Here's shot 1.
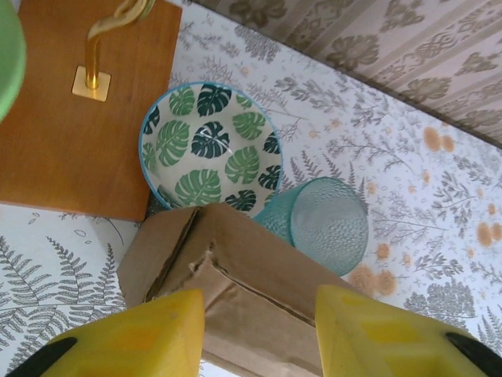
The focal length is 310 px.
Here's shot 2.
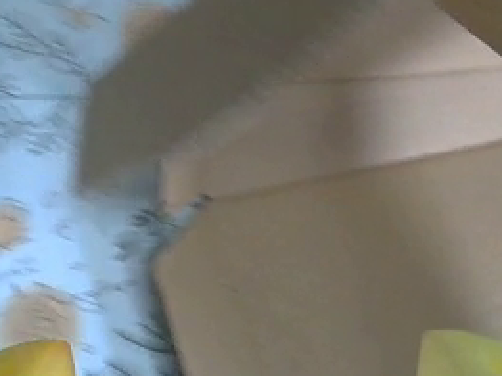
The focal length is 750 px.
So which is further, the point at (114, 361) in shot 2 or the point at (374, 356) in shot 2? the point at (374, 356) in shot 2
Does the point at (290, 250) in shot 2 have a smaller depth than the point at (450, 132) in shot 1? yes
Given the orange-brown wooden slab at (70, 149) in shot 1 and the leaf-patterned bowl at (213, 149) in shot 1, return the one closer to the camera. the orange-brown wooden slab
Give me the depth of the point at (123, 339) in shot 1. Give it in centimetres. 7.2 centimetres
